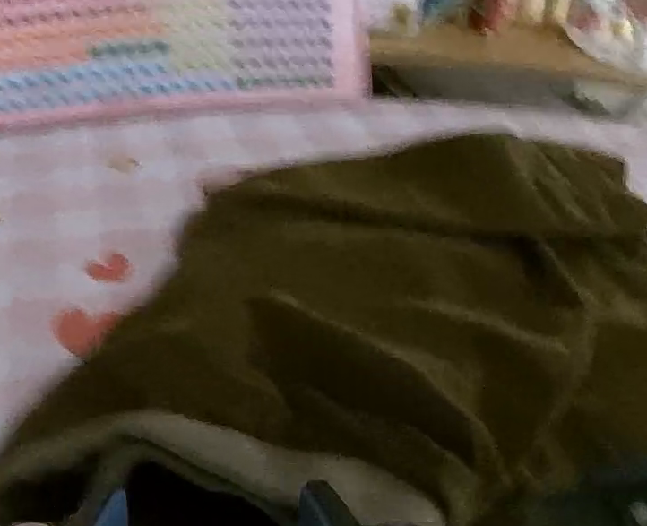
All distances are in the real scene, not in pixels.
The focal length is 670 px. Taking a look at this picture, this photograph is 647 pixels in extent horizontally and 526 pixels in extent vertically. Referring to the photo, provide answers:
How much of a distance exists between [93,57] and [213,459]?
0.365 m

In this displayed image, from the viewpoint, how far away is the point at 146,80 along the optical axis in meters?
0.470

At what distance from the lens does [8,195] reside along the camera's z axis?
15.01 inches

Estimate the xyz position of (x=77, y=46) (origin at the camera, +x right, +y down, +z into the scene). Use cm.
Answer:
(-17.1, -16.1, 44.4)

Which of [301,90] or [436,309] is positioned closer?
[436,309]

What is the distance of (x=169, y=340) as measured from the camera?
0.223m

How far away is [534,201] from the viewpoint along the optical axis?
1.279ft

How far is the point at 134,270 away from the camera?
342 mm

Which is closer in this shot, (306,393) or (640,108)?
(306,393)

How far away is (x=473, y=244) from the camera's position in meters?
0.370

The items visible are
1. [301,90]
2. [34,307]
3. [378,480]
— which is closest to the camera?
[378,480]

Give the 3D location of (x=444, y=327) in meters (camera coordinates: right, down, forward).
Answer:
(0.050, 0.025, 0.271)

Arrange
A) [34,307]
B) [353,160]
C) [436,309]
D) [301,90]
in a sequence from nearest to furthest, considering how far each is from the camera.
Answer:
1. [436,309]
2. [34,307]
3. [353,160]
4. [301,90]

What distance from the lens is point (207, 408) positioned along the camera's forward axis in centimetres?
20.6

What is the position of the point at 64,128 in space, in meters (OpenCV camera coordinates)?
(-0.182, -0.100, 0.451)

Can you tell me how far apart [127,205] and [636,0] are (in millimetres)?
565

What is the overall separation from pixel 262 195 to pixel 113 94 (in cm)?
18.4

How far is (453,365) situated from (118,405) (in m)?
0.133

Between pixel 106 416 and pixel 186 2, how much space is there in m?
0.367

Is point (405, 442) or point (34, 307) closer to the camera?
point (405, 442)

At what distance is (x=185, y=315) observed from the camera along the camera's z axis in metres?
0.241

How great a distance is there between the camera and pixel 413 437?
0.704 feet

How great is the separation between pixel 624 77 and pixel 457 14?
19.2 centimetres
